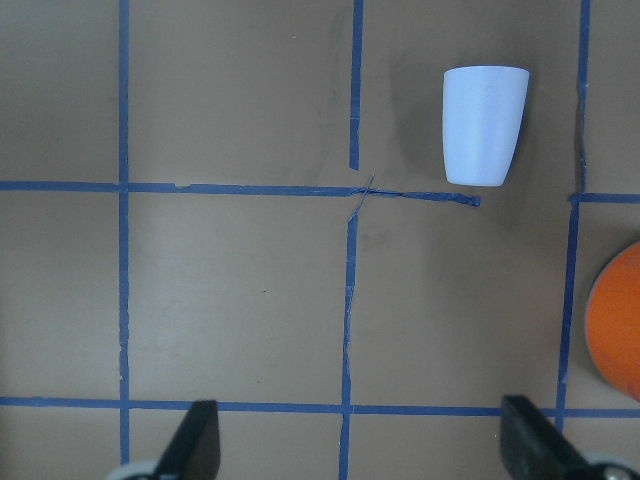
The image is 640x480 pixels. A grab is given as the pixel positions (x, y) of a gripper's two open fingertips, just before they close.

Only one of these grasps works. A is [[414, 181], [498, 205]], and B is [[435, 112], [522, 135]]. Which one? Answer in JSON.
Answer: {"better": "B", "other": "slips"}

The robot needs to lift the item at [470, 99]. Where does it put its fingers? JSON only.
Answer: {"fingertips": [[433, 128], [525, 133]]}

